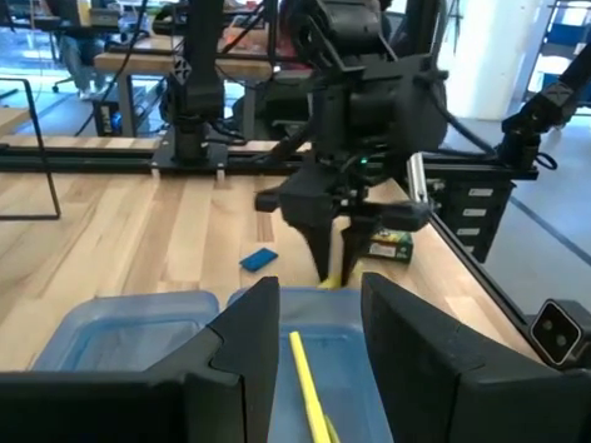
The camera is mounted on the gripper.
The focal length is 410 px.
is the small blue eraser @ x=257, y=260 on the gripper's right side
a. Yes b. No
b
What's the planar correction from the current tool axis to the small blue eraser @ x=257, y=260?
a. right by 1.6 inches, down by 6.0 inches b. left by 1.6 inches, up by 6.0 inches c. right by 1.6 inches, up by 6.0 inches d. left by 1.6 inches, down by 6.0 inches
d
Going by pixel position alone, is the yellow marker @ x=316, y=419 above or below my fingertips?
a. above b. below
b
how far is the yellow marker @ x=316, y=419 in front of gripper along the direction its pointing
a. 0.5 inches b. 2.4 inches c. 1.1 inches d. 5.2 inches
d
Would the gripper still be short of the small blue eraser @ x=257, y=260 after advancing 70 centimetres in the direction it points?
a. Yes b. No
b
